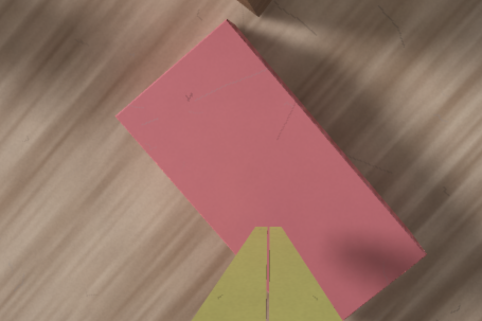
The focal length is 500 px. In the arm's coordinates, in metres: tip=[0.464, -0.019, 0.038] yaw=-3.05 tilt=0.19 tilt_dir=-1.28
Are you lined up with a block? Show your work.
Block: pixel (268, 167)
Going straight down, the gripper lands at: (270, 224)
Error right in the image ≈ 0.000 m
Error up in the image ≈ 0.017 m
Image right, in the arm's axes = (cos(yaw), sin(yaw)) = (cos(-3.05), sin(-3.05)) = (-0.996, -0.091)
Image up, in the arm's axes = (-sin(yaw), cos(yaw)) = (0.091, -0.996)
Move = error right · image right + error up · image up = 0.000 · (-0.996, -0.091) + 0.017 · (0.091, -0.996) = (0.002, -0.017) m
Target = tip + move = (0.464, -0.019) + (0.002, -0.017) = (0.466, -0.036) m
Distance to move = √(0.002² + (-0.017)²) = 0.017 m
Lined up (within 0.02 m)? 0.017 < 0.02, so yes
